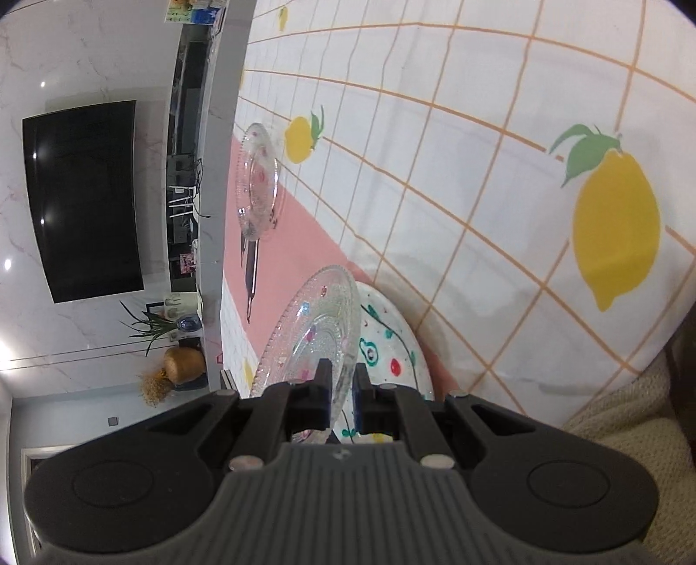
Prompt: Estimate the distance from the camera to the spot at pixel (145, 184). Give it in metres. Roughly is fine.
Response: 1.5 meters

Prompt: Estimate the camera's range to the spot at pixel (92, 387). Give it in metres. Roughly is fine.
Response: 2.0 meters

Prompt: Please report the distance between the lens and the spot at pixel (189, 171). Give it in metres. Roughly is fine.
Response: 1.6 meters

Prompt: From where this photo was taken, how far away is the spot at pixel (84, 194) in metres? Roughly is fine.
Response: 1.3 meters

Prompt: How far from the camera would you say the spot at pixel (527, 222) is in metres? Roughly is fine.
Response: 0.1 meters

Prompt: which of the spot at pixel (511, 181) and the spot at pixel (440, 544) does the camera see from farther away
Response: The spot at pixel (511, 181)

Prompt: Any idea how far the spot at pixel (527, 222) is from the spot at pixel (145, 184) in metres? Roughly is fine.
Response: 1.9 meters

